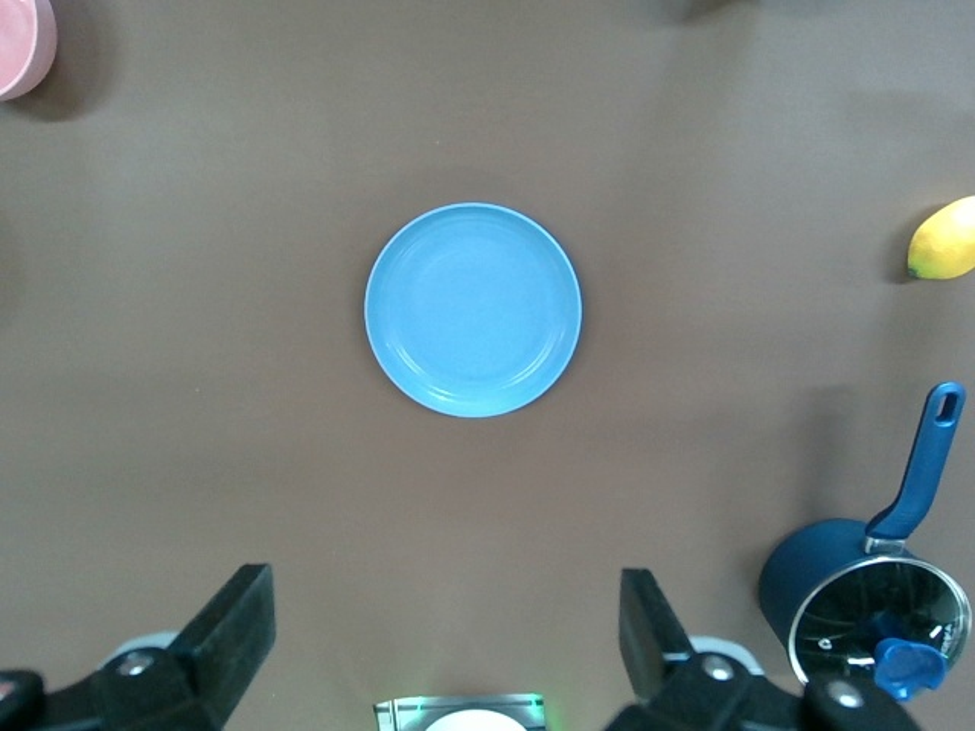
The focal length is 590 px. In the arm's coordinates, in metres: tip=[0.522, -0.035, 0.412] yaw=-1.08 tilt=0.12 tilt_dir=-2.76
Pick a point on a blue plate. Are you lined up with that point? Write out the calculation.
Blue plate: pixel (473, 293)
Spot straight below the gripper: (480, 330)
Offset right in the picture ~ -0.006 m
Offset up in the picture ~ 0.036 m
Picture right, in the arm's axes = (cos(yaw), sin(yaw)) = (cos(-1.08), sin(-1.08)) = (0.471, -0.882)
Picture up, in the arm's axes = (-sin(yaw), cos(yaw)) = (0.882, 0.471)
Move = offset right * picture right + offset up * picture up = -0.006 * (0.471, -0.882) + 0.036 * (0.882, 0.471) = (0.029, 0.022) m
Target = tip + move = (0.522, -0.035) + (0.029, 0.022) = (0.551, -0.013) m
Distance to move = sqrt(0.029**2 + 0.022**2) = 0.036 m
Lined up (within 0.02 m)? 0.036 >= 0.02, so no
